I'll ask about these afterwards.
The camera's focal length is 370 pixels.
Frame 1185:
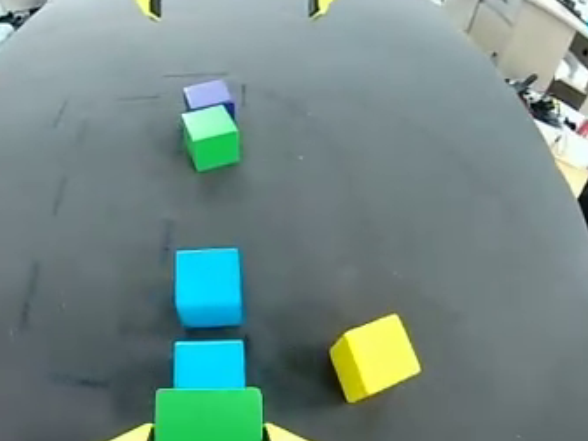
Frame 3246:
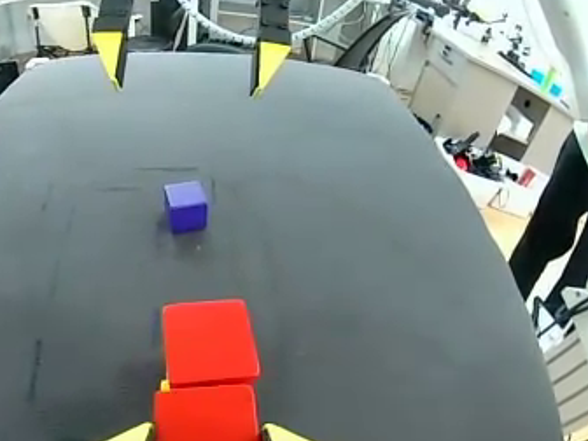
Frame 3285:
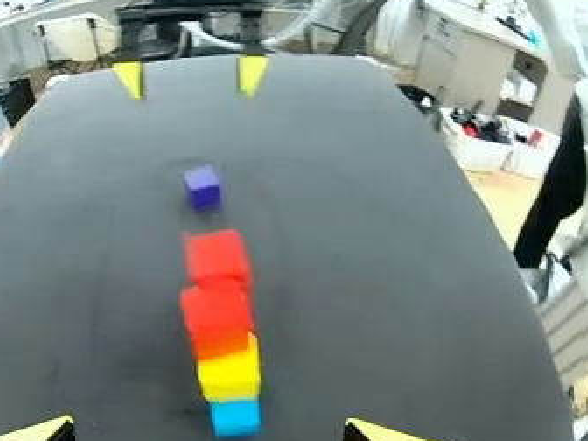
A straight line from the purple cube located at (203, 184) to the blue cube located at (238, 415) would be 9 inches long.
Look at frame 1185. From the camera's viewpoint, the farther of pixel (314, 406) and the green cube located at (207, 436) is pixel (314, 406).
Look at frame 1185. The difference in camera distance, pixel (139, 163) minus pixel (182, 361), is 4 inches.
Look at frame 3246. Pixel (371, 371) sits 10 inches from the camera.
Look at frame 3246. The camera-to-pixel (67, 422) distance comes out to 7 inches.
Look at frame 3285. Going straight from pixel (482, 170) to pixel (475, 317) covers 73 inches.
